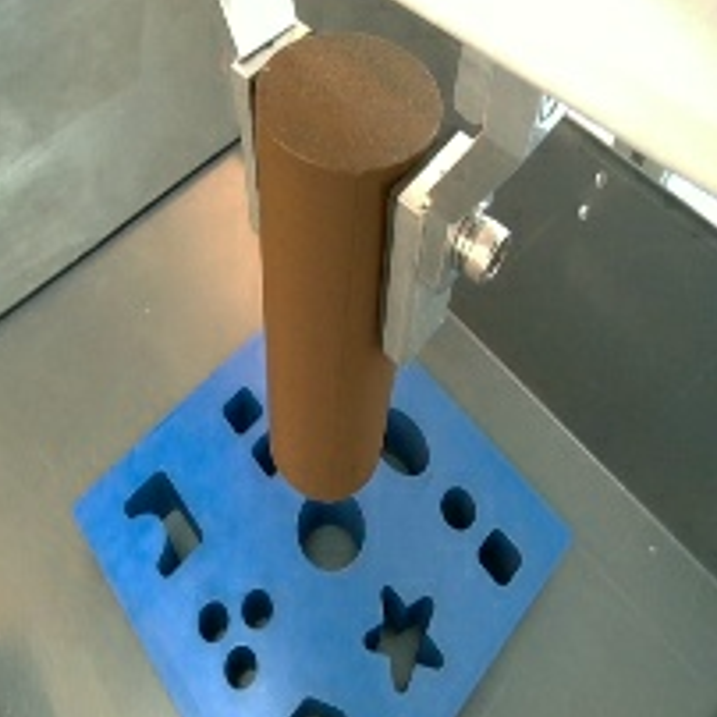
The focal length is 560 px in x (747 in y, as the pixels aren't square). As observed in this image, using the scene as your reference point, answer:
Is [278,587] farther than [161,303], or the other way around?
[161,303]

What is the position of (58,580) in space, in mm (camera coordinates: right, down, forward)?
(-208, 116, 364)

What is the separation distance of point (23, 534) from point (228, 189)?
295mm

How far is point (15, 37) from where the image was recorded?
0.431 meters

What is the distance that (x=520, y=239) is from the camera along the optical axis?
40.6 centimetres

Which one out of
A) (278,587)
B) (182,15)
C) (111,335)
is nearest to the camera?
(278,587)

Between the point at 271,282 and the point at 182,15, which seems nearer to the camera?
the point at 271,282

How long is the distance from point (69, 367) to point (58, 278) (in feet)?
0.252

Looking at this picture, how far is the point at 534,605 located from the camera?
38.4cm

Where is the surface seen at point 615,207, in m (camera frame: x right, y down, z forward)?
(0.153, -0.068, 0.346)

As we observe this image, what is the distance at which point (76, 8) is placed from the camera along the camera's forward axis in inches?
17.97

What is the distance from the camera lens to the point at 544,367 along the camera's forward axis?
1.440 ft

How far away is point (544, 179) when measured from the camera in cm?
37.1

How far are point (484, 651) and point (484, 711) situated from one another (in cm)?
5.2

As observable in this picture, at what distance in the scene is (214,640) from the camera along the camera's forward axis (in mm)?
336

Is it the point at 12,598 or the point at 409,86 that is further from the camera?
the point at 12,598

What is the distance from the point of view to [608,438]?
42.1 centimetres

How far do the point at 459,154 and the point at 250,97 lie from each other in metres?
0.049

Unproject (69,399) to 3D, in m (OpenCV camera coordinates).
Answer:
(-0.233, 0.024, 0.426)

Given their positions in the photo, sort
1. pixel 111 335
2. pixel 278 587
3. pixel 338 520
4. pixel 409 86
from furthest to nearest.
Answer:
pixel 111 335, pixel 338 520, pixel 278 587, pixel 409 86

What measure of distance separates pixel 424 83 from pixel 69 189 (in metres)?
0.454

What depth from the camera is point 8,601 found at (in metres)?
0.354

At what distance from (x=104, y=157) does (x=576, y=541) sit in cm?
46.5
